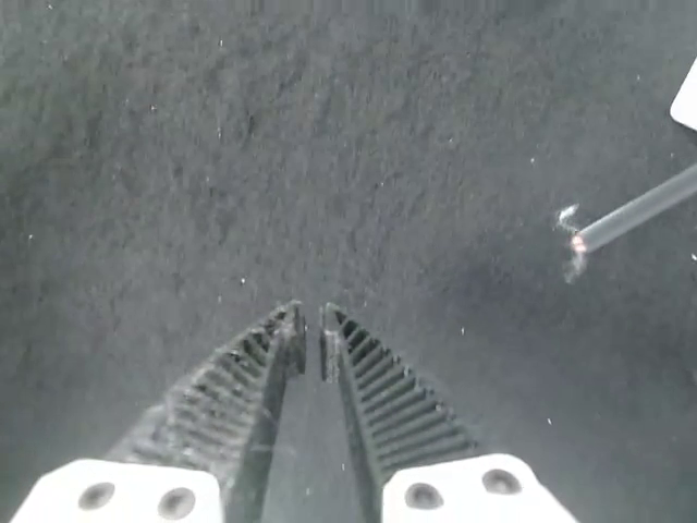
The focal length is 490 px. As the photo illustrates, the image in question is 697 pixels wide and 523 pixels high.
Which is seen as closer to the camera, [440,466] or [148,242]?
[440,466]

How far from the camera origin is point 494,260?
0.194 m

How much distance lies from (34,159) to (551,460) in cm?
23.8

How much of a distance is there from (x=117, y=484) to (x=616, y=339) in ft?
0.602

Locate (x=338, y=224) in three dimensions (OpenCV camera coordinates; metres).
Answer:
(-0.002, -0.012, 0.197)

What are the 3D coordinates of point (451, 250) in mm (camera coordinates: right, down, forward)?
(43, -2, 195)

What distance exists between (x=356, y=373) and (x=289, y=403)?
99 millimetres

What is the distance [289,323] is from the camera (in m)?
0.122

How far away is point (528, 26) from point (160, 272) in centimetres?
17.6

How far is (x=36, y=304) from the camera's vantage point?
0.658 ft

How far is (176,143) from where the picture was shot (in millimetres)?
200

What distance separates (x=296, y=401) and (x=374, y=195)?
3.43 inches

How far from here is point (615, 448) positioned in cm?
19.1

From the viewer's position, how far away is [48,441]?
199 mm

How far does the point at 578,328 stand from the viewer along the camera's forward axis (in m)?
0.193

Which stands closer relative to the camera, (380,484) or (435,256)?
(380,484)

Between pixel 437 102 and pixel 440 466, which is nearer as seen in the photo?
pixel 440 466

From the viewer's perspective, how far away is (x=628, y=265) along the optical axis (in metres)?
0.193

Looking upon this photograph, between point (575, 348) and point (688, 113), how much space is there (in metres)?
0.102

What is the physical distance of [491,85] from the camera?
0.196m

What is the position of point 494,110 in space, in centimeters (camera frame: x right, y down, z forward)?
(6.0, -5.7, 19.6)
